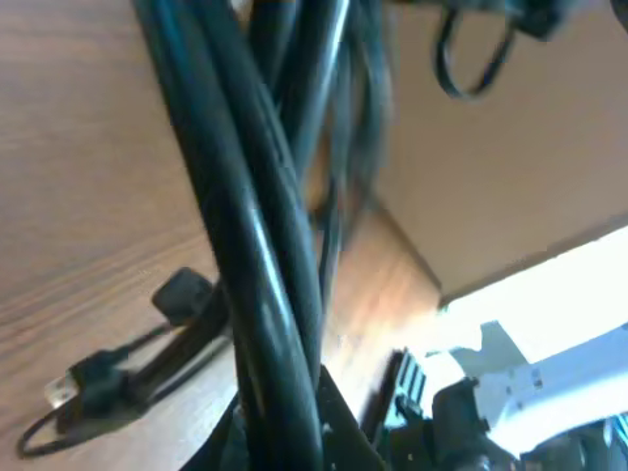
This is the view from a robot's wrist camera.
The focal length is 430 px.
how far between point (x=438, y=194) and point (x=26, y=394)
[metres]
0.83 m.
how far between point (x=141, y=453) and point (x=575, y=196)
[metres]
0.85 m.
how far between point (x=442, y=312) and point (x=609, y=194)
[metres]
0.39 m.
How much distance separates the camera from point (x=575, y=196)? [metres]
0.84 m.
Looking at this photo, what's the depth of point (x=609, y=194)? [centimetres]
81 cm.
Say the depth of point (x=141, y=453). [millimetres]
335 mm.
